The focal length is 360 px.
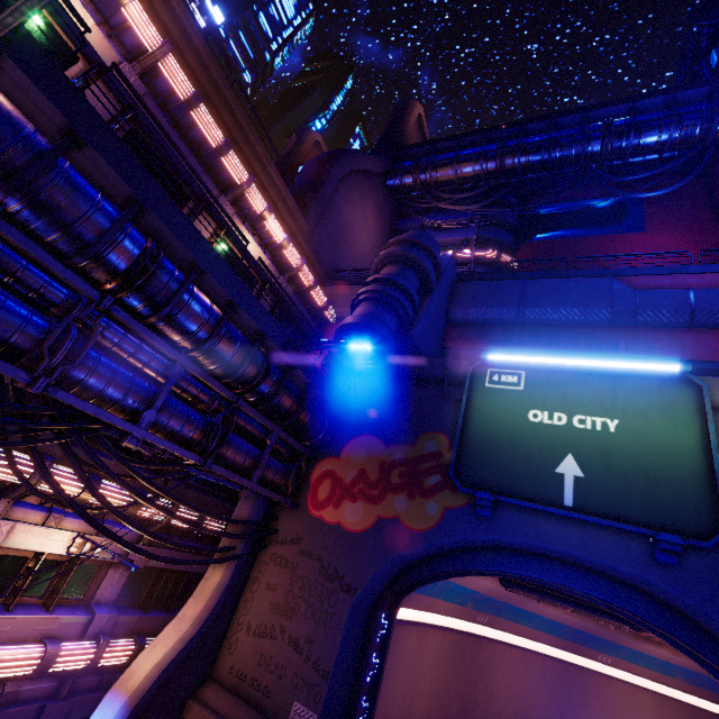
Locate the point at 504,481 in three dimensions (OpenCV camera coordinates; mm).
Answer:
(5112, 4283, 12633)

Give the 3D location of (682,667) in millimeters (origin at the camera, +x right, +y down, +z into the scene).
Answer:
(29003, 27691, 32281)

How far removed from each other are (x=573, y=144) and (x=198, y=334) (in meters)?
34.4

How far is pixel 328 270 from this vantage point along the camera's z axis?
29.2 metres

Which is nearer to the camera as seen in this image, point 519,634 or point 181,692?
point 181,692

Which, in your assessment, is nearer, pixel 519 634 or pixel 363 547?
pixel 363 547

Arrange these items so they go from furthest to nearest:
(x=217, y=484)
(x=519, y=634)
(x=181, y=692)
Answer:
1. (x=519, y=634)
2. (x=217, y=484)
3. (x=181, y=692)

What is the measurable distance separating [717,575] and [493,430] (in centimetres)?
692

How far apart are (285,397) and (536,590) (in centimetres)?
1367

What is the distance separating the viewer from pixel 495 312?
19344 millimetres

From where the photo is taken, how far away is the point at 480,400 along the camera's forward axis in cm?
1459

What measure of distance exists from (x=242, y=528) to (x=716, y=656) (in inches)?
626

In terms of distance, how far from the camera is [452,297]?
20.9m

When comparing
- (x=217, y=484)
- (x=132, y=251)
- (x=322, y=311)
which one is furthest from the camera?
(x=322, y=311)

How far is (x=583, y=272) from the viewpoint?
62.9ft

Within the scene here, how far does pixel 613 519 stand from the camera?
11.0 m

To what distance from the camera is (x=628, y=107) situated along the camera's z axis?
94.2 feet

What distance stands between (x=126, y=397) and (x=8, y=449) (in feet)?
8.58

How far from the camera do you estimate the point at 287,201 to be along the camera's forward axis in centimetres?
2288

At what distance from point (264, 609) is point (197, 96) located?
786 inches

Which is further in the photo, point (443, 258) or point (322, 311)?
point (322, 311)

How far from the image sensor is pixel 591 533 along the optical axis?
37.7 feet

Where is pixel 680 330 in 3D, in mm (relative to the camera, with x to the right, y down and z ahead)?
(14150, -1264, 15859)
